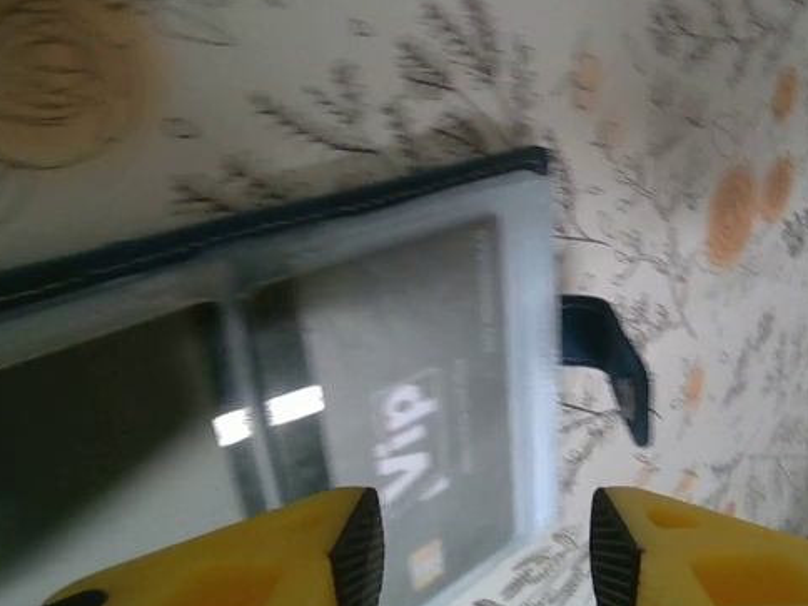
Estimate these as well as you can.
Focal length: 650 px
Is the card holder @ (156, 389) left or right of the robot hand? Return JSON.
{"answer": "left"}

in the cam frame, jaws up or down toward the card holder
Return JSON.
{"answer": "up"}

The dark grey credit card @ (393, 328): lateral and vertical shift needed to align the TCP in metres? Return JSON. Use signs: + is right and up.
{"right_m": -0.018, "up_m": 0.009}

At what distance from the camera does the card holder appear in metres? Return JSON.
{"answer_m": 0.096}

